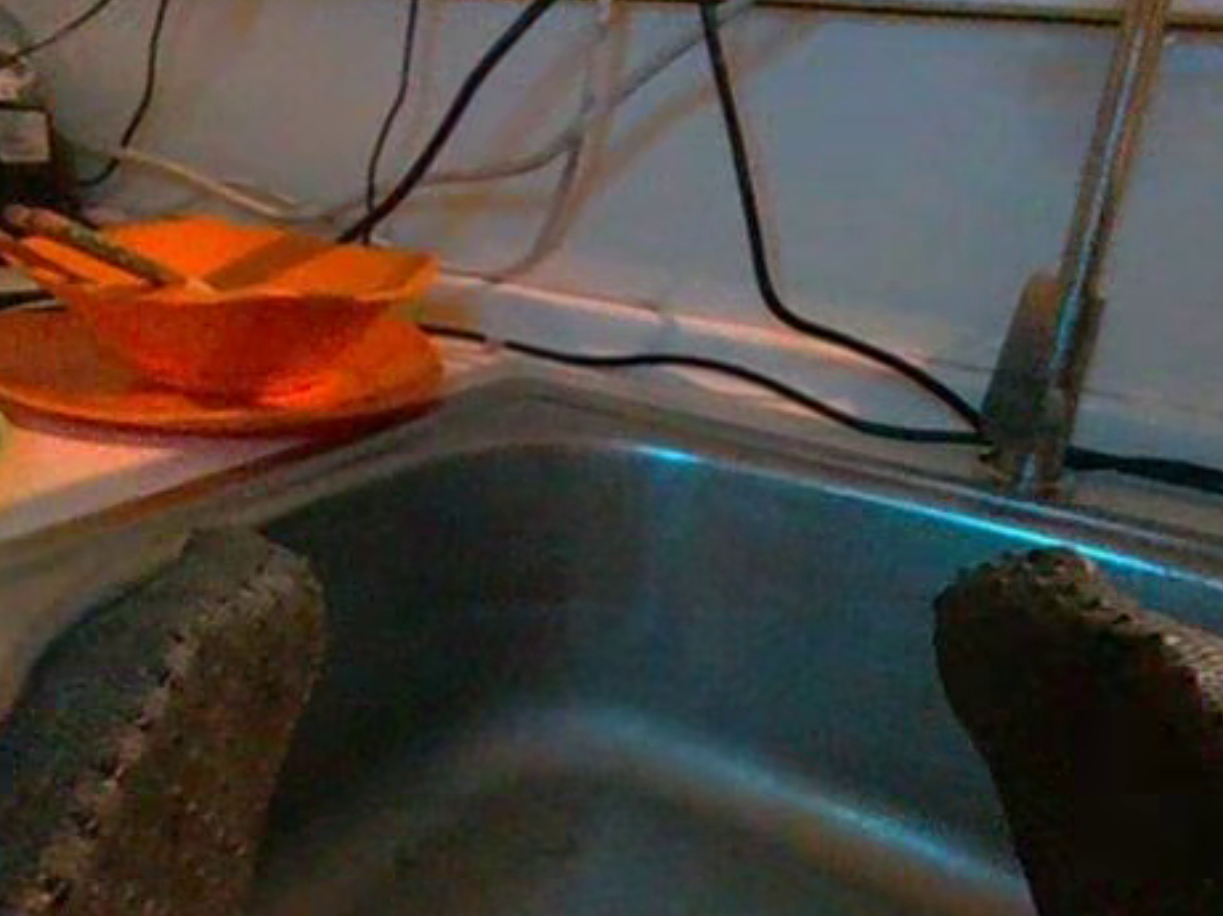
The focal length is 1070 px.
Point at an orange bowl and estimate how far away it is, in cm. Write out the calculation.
Pixel: (256, 338)
Endpoints: (32, 276), (365, 332)
Span in the image = sqrt((365 - 32)**2 + (332 - 276)**2) = 338 px
True span ~ 13.5 cm
Depth = focal length * true span / span in the image = 1070 * 13.5 / 338 = 42.7 cm
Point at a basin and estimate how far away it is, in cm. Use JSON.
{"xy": [638, 853], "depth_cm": 46.8}
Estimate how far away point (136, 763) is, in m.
0.064
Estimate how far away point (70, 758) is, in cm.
6.3
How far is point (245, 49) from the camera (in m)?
0.661
